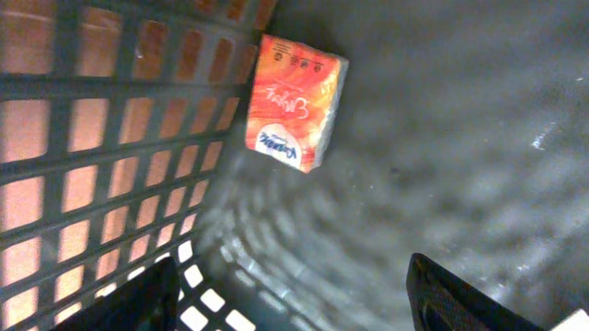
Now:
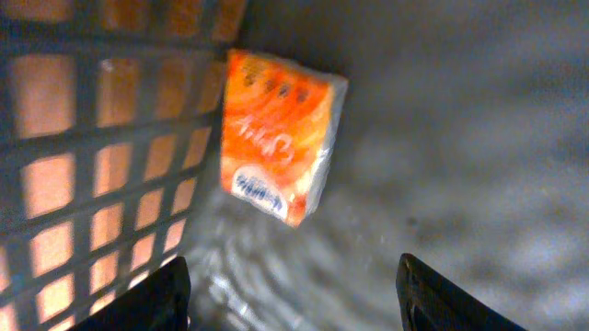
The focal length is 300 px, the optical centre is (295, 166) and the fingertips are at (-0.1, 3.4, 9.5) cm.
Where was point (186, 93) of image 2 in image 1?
[229, 65]
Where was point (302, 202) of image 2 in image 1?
[312, 153]
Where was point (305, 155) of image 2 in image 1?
[317, 114]
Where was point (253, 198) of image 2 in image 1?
[272, 152]
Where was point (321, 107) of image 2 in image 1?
[331, 75]
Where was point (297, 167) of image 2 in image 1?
[311, 124]
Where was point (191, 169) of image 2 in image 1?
[221, 132]
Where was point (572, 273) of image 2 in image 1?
[505, 200]
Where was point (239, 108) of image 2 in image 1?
[268, 77]
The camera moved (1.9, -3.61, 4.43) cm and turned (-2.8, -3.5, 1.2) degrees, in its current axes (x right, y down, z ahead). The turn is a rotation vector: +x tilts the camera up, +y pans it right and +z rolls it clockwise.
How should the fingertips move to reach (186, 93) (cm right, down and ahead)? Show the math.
In image 1: (229, 65)
Lens distortion: small
Without the rotation = (229, 65) rotated by (2.8, 3.5, -1.2) degrees = (245, 51)
Parallax in x = 245 - 186 = 59 px
Pixels from centre = 245 - 295 = -50 px
Depth = (focal length * move right - pixels from centre * move ahead) / parallax = (300 * 1.9 - (-50) * 4.43) / 59 = (570 - (-221.5)) / 59 = 791.5 / 59 = 13.4 cm
Right of the camera = (x - centre x) * depth / focal length = (186 - 295) * 13.4 / 300 = -4.9 cm
Down from the camera = (y - centre y) * depth / focal length = (93 - 166) * 13.4 / 300 = -3.3 cm
Offset = (right, down, depth) - fingertips = (-4.9, -3.3, 13.4) - (-0.1, 3.4, 9.5) = (-4.8, -6.7, 3.9) cm
Would closing now pinch that exact spot? no
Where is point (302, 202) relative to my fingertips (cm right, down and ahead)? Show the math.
In image 1: (312, 153)
Lens distortion: small
Without the rotation = (312, 153) rotated by (2.8, 3.5, -1.2) degrees = (330, 138)
Parallax in y = 138 - 202 = -64 px
Pixels from centre = 138 - 166 = -28 px
Depth = (focal length * move down - pixels from centre * move ahead) / parallax = (300 * (-3.61) - (-28) * 4.43) / (-64) = (-1083 - (-124.04)) / (-64) = -958.96 / (-64) = 15.0 cm
Right of the camera = (x - centre x) * depth / focal length = (302 - 295) * 15.0 / 300 = 0.3 cm
Down from the camera = (y - centre y) * depth / focal length = (202 - 166) * 15.0 / 300 = 1.8 cm
Offset = (right, down, depth) - fingertips = (0.3, 1.8, 15.0) - (-0.1, 3.4, 9.5) = (0.4, -1.6, 5.5) cm
Would closing now pinch that exact spot? no
